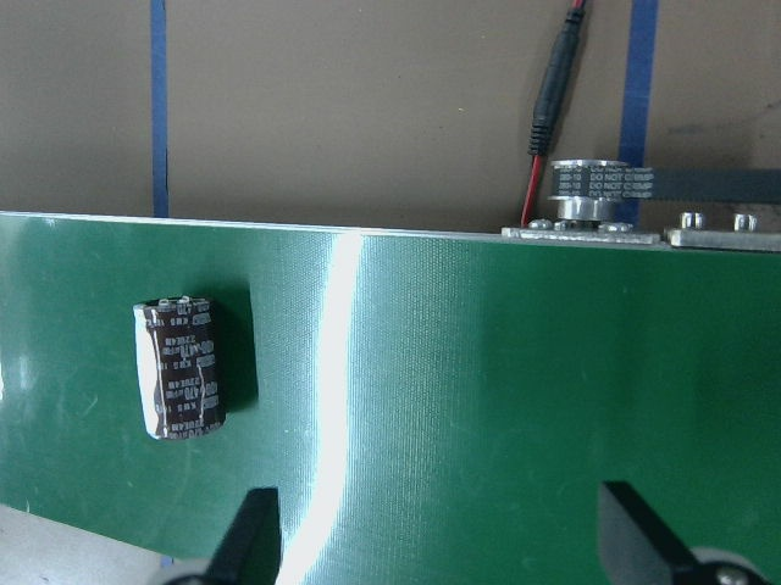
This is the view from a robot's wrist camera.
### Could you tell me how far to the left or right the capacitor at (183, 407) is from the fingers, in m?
Left 0.094 metres

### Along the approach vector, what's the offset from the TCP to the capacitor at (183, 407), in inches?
Approximately 2.4 inches

